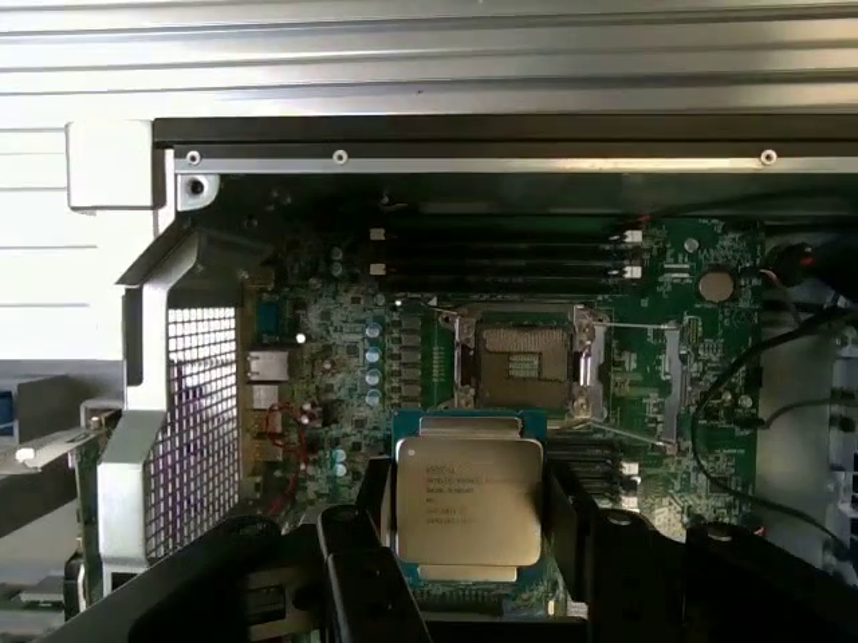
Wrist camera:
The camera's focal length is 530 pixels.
> How wide does the cpu at (x=468, y=500) measure? Give it in millimetres.
39mm
> Depth reading at the cpu at (x=468, y=500)? Give it in millimetres.
140mm
